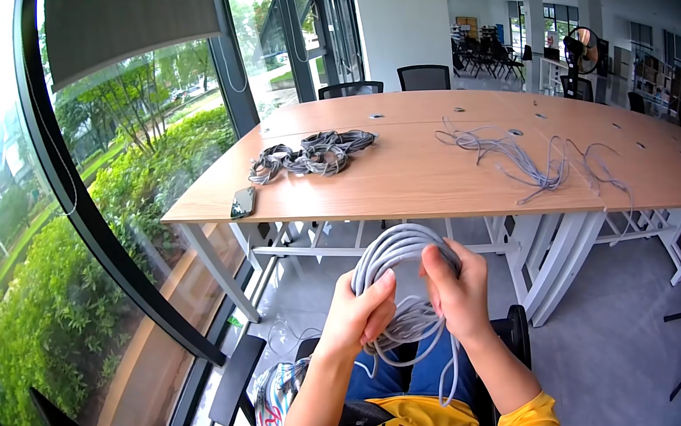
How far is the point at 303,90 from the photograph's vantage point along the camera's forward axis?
246.0cm

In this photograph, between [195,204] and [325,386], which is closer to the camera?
[325,386]

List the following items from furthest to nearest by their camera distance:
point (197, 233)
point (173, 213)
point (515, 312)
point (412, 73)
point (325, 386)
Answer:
point (412, 73) → point (197, 233) → point (173, 213) → point (515, 312) → point (325, 386)

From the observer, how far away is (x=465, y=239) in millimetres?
1954

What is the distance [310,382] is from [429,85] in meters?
2.418

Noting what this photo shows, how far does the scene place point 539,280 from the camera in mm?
815

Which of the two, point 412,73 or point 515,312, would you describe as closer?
point 515,312

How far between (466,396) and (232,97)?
1.707m

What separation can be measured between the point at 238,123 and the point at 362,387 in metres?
1.514

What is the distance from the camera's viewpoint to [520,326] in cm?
44.3

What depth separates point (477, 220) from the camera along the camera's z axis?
1874 mm

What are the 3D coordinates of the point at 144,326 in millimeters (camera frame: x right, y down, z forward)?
(-990, 568, 1001)

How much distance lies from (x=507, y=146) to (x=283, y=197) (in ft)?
2.307

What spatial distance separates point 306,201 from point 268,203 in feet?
0.380

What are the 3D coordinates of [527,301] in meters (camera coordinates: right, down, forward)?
(0.771, 0.369, 0.873)

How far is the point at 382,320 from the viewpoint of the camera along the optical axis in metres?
0.244

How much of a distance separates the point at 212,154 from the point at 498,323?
6.511 feet

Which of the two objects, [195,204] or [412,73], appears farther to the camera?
[412,73]

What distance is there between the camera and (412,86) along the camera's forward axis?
2124 mm

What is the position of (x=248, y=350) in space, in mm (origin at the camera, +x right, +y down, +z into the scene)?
(-199, 294, 501)

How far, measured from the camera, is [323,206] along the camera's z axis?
2.208 ft

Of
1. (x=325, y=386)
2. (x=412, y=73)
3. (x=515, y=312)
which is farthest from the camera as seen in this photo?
(x=412, y=73)

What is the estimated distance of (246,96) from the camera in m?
1.401
